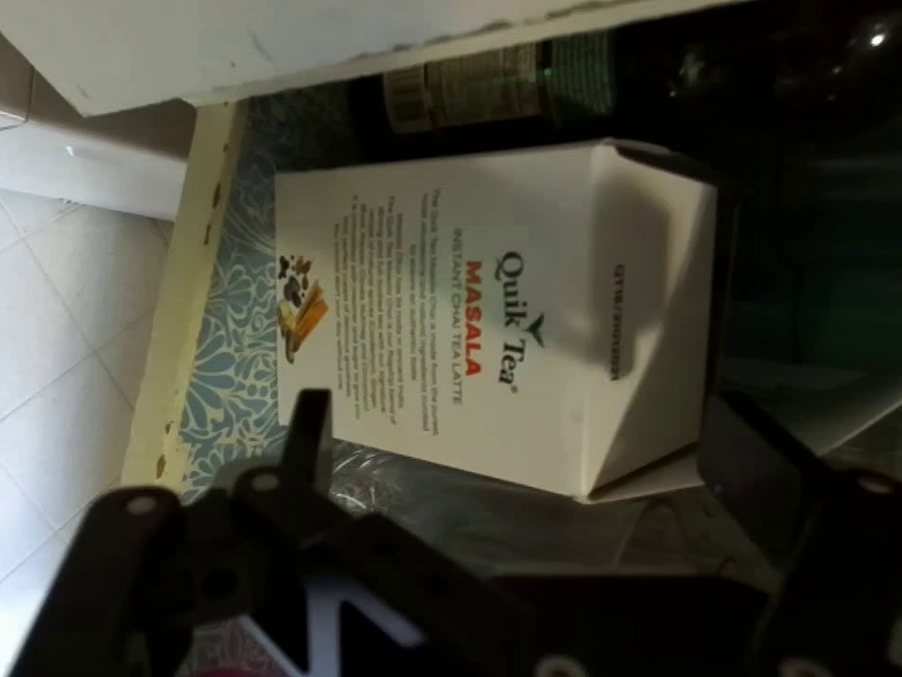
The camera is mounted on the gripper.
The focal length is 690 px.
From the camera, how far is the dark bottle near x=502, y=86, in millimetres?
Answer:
231mm
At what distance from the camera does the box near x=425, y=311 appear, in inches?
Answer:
8.3in
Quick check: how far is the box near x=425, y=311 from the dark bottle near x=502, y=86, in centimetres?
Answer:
8.4cm
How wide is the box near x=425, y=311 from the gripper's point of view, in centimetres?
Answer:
9.3cm
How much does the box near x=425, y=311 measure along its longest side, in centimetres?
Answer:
14.9cm
